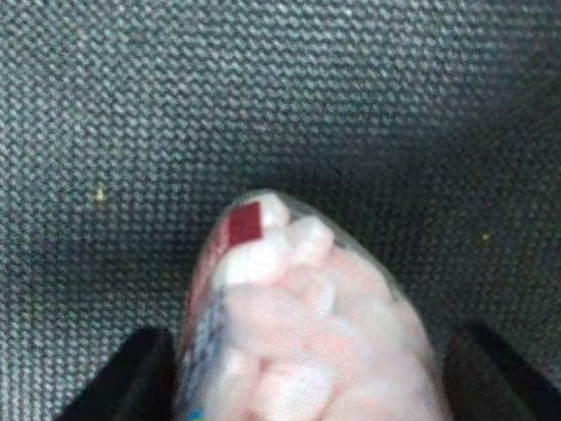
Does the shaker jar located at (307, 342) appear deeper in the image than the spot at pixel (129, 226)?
no
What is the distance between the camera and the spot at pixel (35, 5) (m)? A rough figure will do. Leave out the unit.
0.11
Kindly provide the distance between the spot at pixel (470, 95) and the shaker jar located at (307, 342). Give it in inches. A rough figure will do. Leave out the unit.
2
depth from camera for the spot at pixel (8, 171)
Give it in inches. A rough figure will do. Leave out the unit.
5
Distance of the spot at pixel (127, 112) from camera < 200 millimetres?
yes
